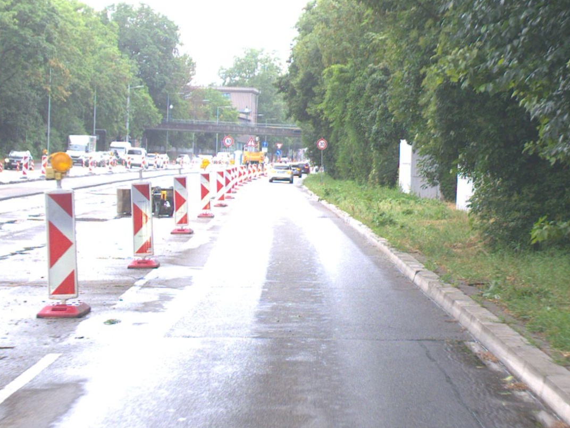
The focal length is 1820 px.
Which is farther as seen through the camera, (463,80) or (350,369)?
(463,80)

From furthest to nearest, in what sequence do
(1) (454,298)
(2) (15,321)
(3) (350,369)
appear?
(1) (454,298)
(2) (15,321)
(3) (350,369)

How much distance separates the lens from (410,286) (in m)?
23.3

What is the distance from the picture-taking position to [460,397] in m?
12.0

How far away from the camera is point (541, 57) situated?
65.2ft

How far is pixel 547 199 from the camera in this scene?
26.4m

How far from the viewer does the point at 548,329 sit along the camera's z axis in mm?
15414

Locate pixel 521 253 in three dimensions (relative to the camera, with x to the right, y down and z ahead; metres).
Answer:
(3.28, 0.54, 25.17)

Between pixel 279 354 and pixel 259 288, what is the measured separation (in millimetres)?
7525

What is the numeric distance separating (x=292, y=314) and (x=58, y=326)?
239 centimetres

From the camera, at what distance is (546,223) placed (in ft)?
86.5

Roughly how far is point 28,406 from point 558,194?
16.2 m

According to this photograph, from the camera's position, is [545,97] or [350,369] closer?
[350,369]

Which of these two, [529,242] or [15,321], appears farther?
[529,242]

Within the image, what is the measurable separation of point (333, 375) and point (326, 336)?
291 centimetres

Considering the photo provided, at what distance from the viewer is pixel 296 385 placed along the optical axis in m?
12.6

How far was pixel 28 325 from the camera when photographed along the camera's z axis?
16.9m

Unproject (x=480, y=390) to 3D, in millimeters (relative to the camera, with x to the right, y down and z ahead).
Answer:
(1341, 1198, 12453)

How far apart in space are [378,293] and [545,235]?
5479 mm

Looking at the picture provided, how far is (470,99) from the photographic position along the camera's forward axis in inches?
1033

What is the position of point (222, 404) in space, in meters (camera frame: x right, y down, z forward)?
(-0.40, 1.21, 11.66)

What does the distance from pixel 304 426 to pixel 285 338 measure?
5182 mm

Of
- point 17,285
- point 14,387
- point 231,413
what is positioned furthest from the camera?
point 17,285
